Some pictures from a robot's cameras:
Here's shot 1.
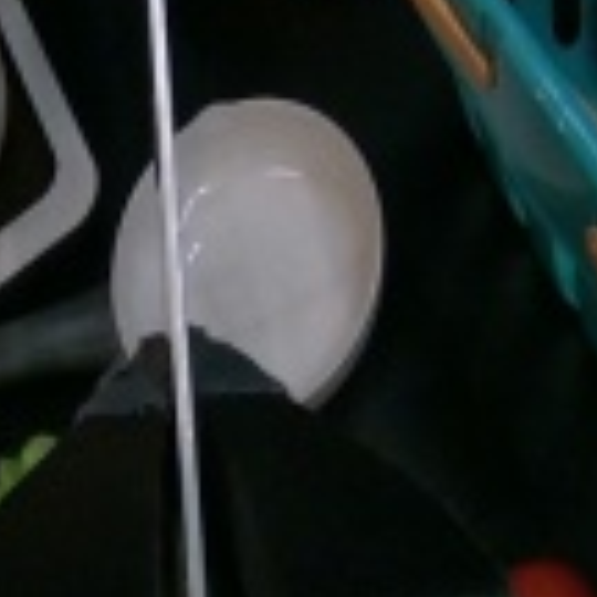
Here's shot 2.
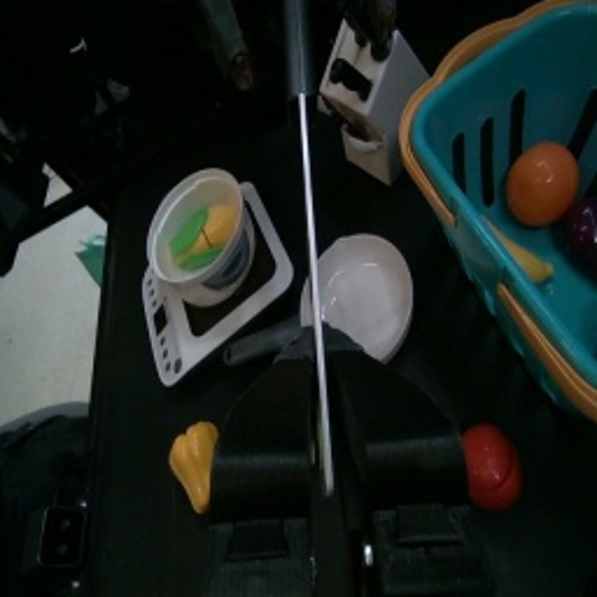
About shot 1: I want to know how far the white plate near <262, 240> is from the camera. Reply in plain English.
Roughly 388 millimetres from the viewpoint.
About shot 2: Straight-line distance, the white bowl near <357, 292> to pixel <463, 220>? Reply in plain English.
Roughly 150 millimetres.
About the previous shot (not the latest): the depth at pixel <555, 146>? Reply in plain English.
The camera is 258 millimetres from pixel <555, 146>.
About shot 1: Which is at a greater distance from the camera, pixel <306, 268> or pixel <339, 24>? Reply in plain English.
It would be pixel <339, 24>.
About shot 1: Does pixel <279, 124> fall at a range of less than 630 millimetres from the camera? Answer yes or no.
yes
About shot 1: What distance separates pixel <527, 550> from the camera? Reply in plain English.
It's 331 millimetres away.
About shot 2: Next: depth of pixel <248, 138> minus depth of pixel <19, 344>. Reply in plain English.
Just about -1060 millimetres.
